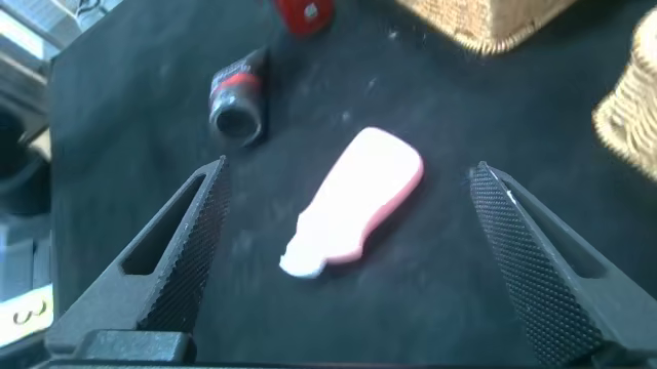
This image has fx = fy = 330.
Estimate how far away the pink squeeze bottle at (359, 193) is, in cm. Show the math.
Real size ≈ 11.8 cm
Edges: (296, 276), (401, 140)
Size in pixels = √((401 − 296)² + (276 − 140)²) = 172 px
Depth = focal length × real size / size in pixels = 330 × 11.8 / 172 = 22.6 cm
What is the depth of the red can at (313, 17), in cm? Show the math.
Real size ≈ 5.1 cm
Edges: (282, 17), (332, 17)
Size in pixels = 332 − 282 = 50 px
Depth = focal length × real size / size in pixels = 330 × 5.1 / 50 = 33.7 cm
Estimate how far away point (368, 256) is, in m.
0.233
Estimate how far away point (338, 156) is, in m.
0.277
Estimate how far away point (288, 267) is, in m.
0.233
